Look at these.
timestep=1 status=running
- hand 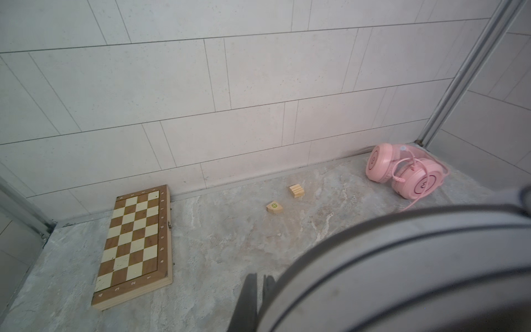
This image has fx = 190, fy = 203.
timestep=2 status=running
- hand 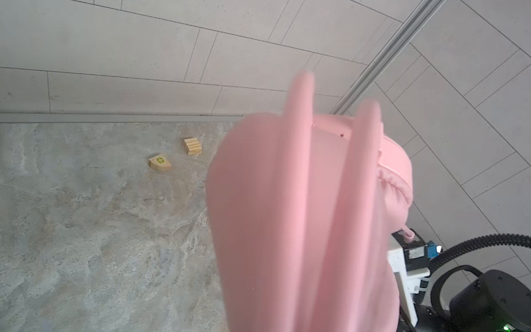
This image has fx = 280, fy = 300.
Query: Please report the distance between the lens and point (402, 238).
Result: 30.7 cm
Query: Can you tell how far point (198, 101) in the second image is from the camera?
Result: 65.2 cm
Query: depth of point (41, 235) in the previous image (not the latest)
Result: 44.7 cm
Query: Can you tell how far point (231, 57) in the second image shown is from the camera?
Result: 59.5 cm
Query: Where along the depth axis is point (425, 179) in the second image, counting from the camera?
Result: 78.2 cm
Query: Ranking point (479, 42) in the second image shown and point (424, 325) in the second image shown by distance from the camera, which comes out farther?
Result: point (479, 42) in the second image shown
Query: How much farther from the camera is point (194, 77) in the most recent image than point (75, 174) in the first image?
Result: 16.7 cm
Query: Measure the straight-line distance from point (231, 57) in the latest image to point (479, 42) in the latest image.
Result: 57.8 cm
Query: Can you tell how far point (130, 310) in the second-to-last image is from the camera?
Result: 32.5 cm
